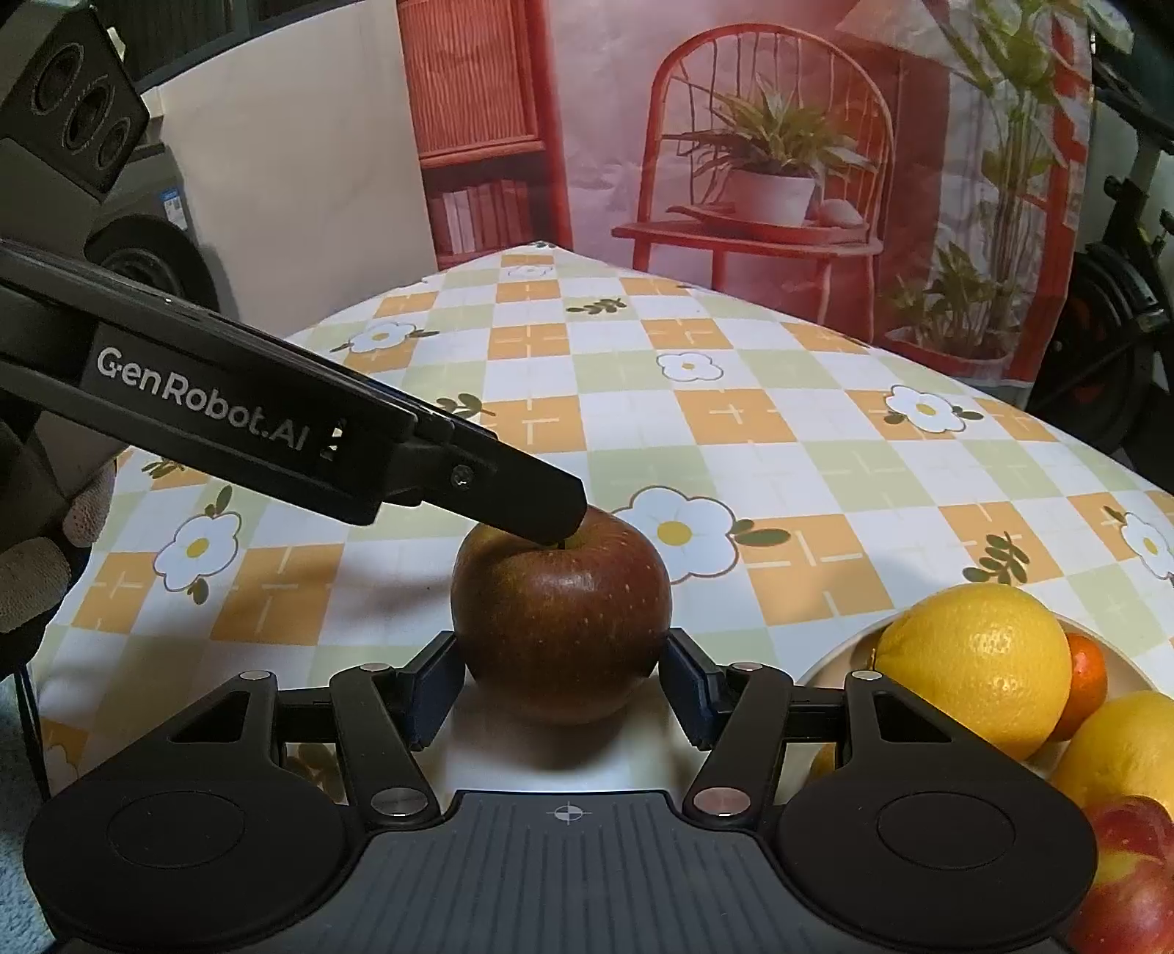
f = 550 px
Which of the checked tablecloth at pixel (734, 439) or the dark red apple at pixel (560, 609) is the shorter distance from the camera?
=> The dark red apple
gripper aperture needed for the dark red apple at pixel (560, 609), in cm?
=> 5.2 cm
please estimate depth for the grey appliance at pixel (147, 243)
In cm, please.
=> 76.1 cm
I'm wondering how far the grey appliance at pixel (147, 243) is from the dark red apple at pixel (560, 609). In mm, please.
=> 1198 mm
